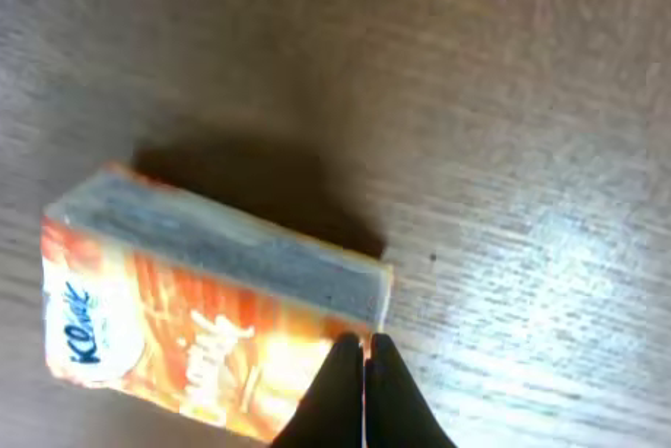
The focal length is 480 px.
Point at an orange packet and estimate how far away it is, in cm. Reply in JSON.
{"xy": [202, 302], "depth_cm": 10.3}
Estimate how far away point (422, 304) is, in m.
0.132
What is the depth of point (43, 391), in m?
0.169
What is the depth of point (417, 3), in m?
0.098
